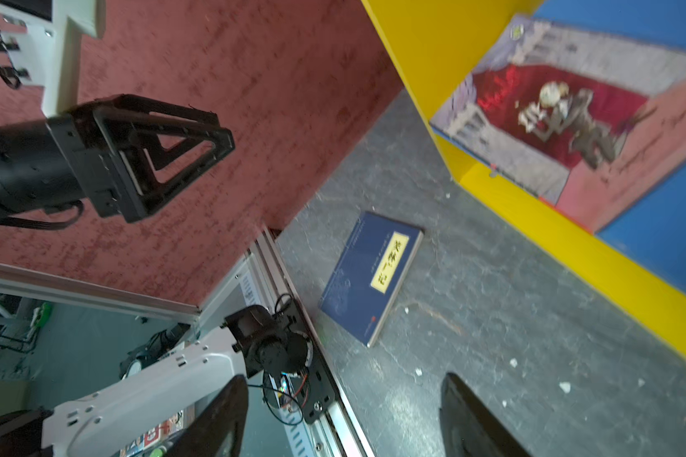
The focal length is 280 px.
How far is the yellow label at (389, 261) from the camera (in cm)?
43.4
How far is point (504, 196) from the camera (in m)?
0.39
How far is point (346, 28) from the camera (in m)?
0.53
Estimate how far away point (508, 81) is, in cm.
28.8
